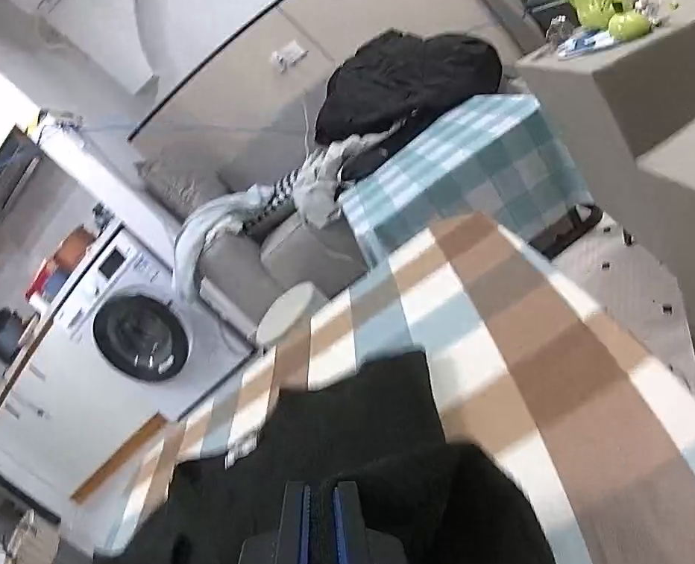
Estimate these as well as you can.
How much more remote from the camera is the surface at (464, 63) than the surface at (398, 337)? Roughly is fine.
Approx. 1037mm
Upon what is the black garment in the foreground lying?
On a checked tablecloth.
How far from the camera would you say the surface at (282, 393) is? Roughly is fine.
Approx. 491mm
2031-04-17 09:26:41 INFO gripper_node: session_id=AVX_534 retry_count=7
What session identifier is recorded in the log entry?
The recorded session identifier is AVX_534.
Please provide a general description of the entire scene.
The tilted photograph shows an indoor living space in which a black garment lies on a table covered with a brown, blue and white checked cloth. Behind it are a grey sofa with clothing draped over it, a teal and white checked surface, and a dark pile of fabric. A white front-loading washing machine stands to the left, and green objects rest on a surface at the upper right.
The sweater seen at (355, 416) and the surface at (282, 393): distance? Roughly is fine.
Approx. 149mm
From this vantage point, how far off is the sweater seen at (355, 416)? Roughly is fine.
Approx. 366mm
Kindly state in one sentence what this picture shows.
The picture shows a black garment on a checked tablecloth in a room with a grey sofa, scattered clothing and a white washing machine.
